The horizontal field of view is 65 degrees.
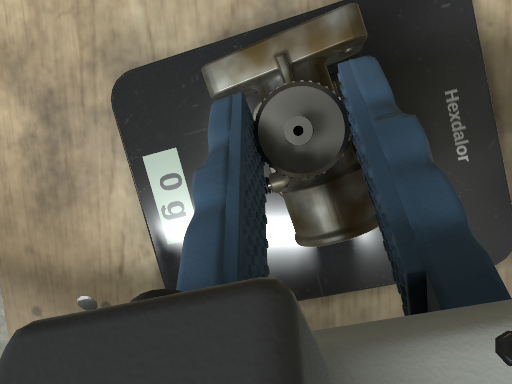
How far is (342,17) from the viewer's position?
138mm

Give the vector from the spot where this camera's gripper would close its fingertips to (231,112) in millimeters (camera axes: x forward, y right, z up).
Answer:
(-14, -7, -1)

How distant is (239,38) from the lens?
23.8cm

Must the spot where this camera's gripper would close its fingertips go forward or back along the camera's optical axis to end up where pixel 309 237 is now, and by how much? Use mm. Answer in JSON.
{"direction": "forward", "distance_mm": 21}

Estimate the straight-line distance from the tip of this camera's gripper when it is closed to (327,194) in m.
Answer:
0.04

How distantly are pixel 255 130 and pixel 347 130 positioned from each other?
1.09 inches

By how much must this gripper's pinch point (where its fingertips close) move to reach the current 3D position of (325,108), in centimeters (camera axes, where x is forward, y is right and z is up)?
(-1.7, 2.1, 0.0)

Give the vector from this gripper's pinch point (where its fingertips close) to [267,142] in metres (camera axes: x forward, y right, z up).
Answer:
(-0.012, 0.004, -0.010)

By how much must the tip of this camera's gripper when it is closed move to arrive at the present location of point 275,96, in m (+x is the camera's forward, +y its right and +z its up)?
(-0.014, 0.006, 0.004)

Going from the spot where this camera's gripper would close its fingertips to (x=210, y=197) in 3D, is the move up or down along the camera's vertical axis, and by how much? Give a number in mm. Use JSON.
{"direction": "down", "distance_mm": 26}

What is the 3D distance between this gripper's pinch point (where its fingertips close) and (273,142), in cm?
1.7

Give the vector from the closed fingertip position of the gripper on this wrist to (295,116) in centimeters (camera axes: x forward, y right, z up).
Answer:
(-2.2, 1.1, -0.4)

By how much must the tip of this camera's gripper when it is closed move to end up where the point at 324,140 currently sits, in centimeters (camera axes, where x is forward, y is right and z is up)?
(-1.5, 2.1, -1.0)

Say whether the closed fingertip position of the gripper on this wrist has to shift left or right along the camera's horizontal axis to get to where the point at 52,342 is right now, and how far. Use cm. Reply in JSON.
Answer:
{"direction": "left", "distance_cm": 2.0}

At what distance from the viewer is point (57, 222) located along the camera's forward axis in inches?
11.77

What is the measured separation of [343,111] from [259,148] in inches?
1.08

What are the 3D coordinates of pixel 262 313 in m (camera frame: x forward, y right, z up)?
(0.035, 0.001, -0.010)

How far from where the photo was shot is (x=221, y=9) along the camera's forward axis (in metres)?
0.26

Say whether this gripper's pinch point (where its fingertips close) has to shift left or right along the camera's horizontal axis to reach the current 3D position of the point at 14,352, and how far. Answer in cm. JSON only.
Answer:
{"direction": "left", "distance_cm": 2.4}

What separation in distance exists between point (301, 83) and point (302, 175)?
27 millimetres
